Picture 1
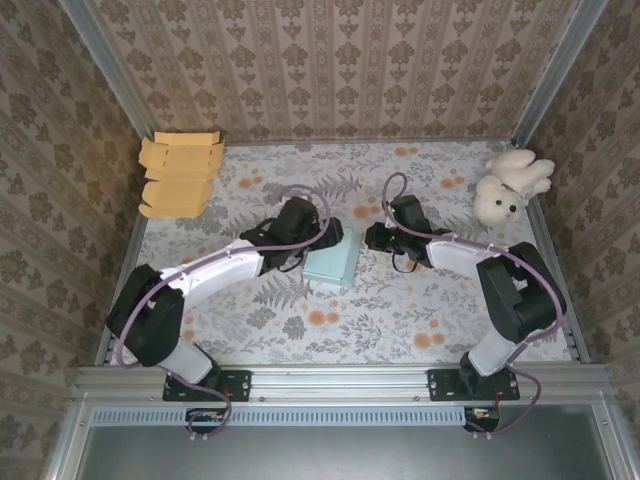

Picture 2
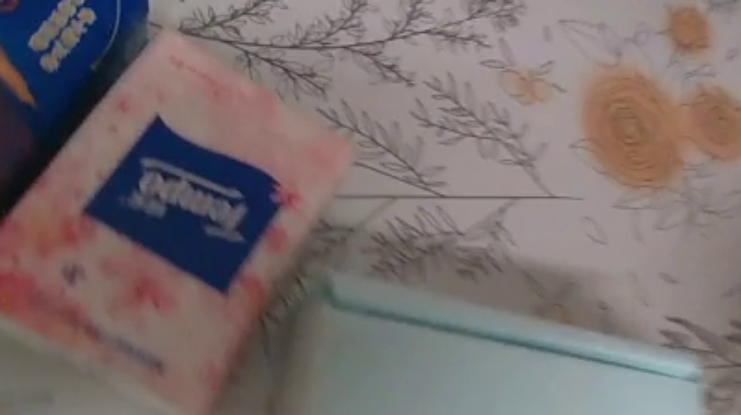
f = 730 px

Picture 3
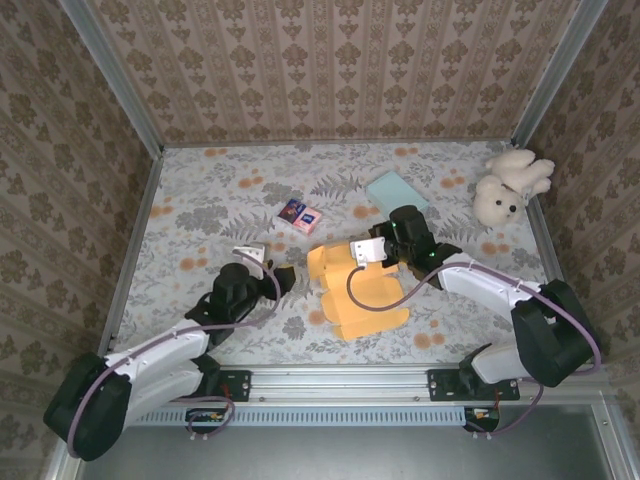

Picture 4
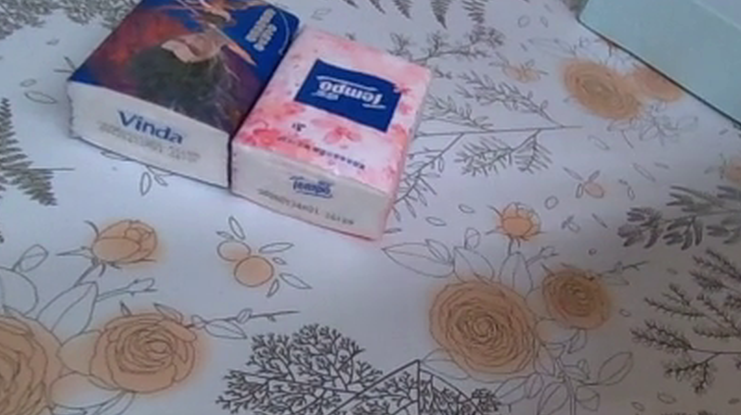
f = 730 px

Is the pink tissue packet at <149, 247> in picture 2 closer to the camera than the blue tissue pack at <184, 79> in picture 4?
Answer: yes
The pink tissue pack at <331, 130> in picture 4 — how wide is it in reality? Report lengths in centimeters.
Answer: about 5.2 cm
